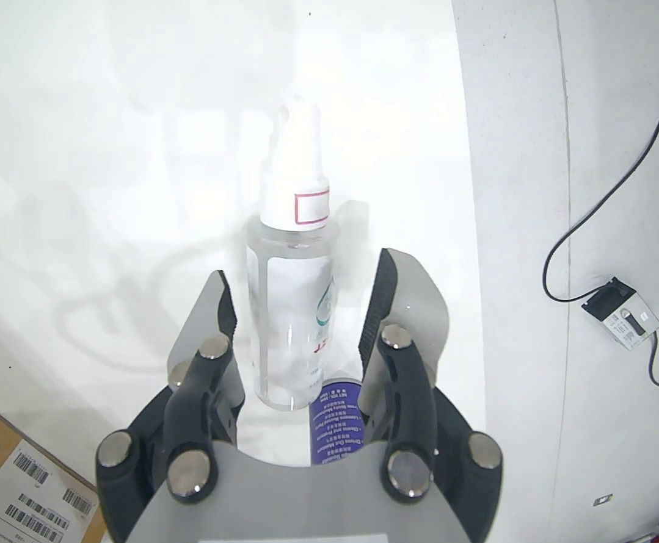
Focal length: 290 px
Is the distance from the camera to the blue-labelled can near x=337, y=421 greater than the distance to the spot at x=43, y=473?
no
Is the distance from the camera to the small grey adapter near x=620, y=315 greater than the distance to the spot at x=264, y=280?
yes
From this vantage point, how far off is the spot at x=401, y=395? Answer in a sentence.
The spot at x=401, y=395 is at a depth of 7.4 centimeters.
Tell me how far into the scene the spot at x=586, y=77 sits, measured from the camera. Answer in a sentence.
Relative to the camera, the spot at x=586, y=77 sits at a depth of 61.5 centimeters.
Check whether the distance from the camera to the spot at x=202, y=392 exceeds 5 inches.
no
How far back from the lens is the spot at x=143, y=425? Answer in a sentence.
The distance between the lens and the spot at x=143, y=425 is 7.2 centimeters.
